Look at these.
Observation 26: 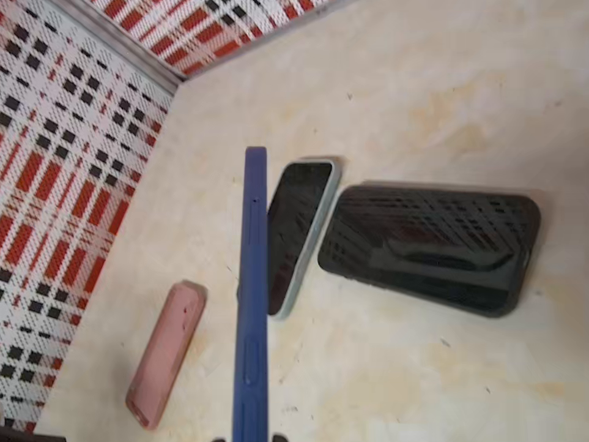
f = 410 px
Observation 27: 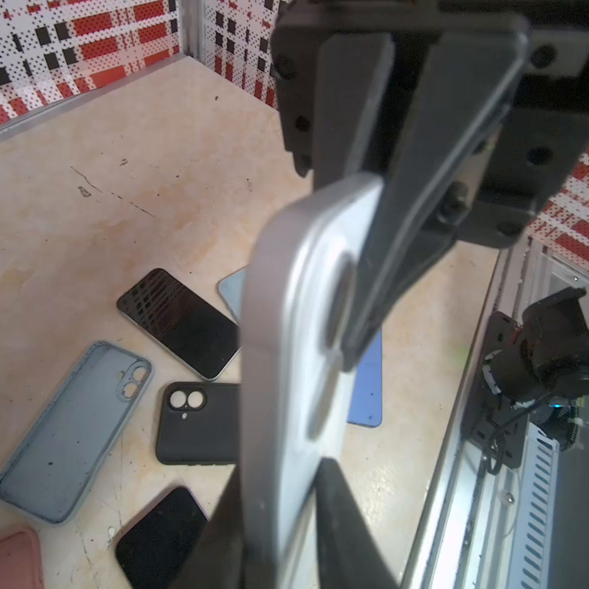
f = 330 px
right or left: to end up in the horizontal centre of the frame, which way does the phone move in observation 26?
left
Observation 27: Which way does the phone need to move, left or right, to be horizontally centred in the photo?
right
